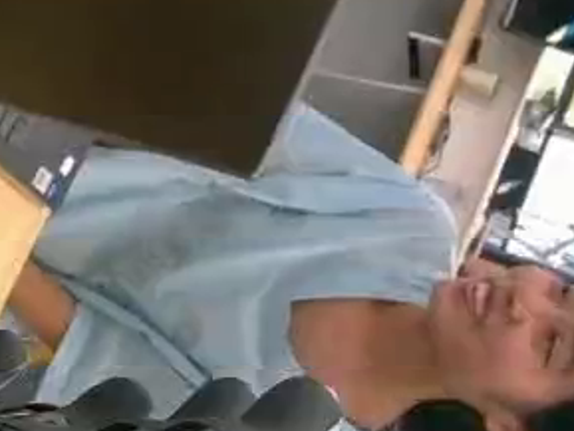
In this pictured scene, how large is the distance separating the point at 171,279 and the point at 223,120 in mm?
631

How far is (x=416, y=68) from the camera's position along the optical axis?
2.947 metres

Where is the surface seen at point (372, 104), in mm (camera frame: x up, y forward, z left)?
(376, 2971, -270)

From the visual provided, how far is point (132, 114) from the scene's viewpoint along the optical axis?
0.364 metres

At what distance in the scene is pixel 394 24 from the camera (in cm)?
298.4

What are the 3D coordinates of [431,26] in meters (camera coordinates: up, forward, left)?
(0.628, 2.954, -0.463)

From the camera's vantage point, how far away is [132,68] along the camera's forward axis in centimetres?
37.4

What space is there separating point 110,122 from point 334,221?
605 millimetres

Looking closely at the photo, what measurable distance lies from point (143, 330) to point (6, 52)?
23.76 inches

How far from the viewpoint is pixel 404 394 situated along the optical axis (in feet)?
3.032

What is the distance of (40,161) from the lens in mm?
622

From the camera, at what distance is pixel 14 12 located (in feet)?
1.365

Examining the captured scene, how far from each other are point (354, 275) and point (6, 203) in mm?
430

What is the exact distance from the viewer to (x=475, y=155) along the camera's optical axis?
3.097 metres

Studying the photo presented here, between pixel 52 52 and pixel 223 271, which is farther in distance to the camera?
pixel 223 271

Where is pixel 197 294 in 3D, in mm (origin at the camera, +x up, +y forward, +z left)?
(-88, 952, 102)

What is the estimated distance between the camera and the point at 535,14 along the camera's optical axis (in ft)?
9.952

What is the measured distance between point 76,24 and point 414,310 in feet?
1.968

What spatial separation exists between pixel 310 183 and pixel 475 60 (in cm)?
227.0
